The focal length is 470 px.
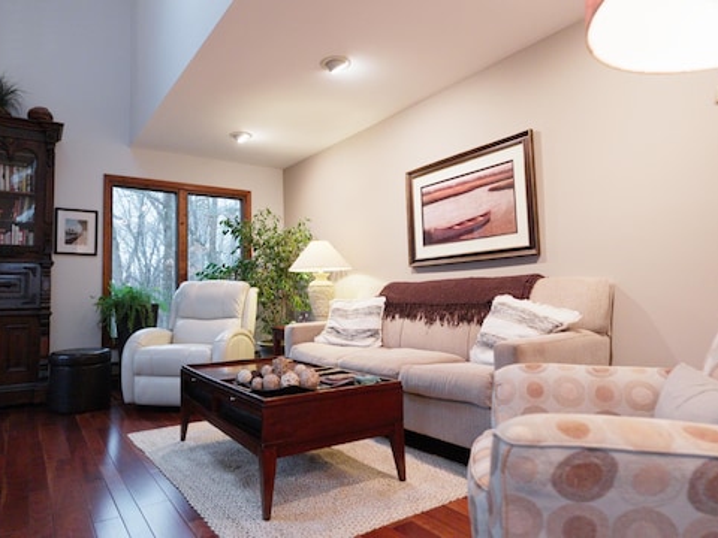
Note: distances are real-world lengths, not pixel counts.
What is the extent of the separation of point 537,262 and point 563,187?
46 cm

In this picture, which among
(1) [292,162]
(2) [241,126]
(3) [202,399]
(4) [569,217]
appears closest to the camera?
(3) [202,399]

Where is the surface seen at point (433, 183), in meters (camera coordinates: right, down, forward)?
(0.54, -0.64, 3.52)

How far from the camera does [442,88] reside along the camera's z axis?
3453mm

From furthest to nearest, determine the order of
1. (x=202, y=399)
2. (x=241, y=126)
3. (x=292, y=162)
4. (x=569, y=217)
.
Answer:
(x=292, y=162)
(x=241, y=126)
(x=569, y=217)
(x=202, y=399)

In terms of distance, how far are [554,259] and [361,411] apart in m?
1.58

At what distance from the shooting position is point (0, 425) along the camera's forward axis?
287 cm

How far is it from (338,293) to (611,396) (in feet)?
10.7

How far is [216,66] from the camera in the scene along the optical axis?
9.71ft

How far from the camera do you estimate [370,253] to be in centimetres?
413

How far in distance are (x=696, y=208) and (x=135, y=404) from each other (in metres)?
3.62

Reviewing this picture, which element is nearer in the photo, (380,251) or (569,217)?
(569,217)

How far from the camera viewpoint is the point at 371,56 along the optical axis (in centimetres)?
291

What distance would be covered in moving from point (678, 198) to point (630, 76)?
26.6 inches

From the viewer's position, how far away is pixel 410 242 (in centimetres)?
369

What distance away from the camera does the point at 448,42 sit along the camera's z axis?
110 inches

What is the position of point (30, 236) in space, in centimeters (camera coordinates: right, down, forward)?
(-265, -26, 356)

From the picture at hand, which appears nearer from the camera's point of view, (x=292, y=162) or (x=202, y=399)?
(x=202, y=399)

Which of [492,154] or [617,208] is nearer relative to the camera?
[617,208]

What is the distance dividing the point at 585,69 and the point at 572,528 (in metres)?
2.58

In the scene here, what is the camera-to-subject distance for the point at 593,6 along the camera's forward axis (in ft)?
3.11

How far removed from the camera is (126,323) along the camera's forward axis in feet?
12.8

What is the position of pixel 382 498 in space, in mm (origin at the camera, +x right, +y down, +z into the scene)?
(87, 916, 1876)
